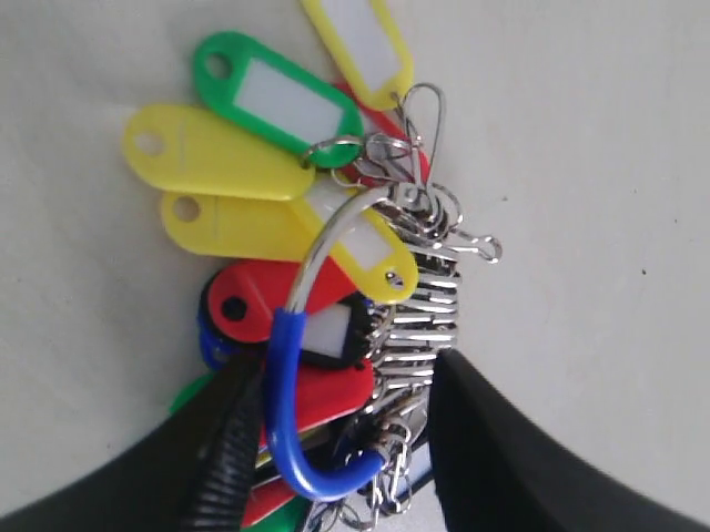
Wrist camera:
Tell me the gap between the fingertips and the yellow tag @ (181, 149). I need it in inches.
2.6 in.
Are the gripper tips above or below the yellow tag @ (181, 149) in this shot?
Below.
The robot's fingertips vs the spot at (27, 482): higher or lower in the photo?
Higher.
